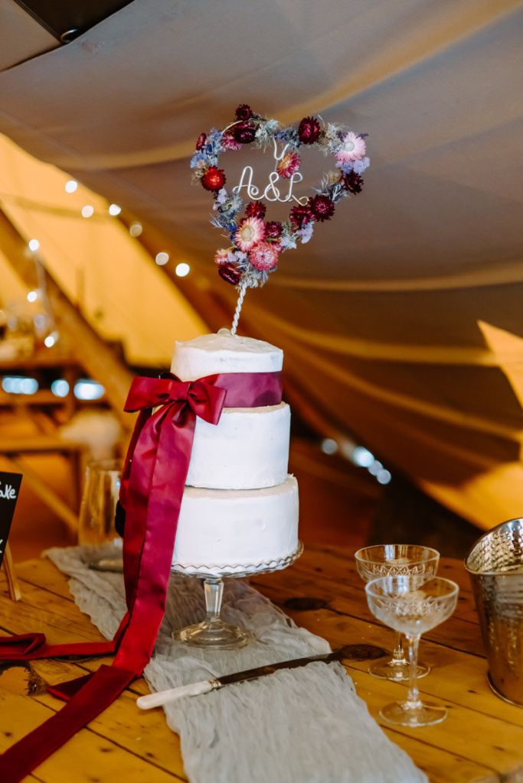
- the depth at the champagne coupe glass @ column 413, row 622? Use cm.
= 122.1
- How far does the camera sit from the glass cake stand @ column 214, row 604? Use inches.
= 57.9
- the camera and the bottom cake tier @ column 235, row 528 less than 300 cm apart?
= Yes
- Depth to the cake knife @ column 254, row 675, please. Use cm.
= 133.0
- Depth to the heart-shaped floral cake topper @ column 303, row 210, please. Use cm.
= 146.1
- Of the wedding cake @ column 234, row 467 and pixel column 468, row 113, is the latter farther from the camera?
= Yes
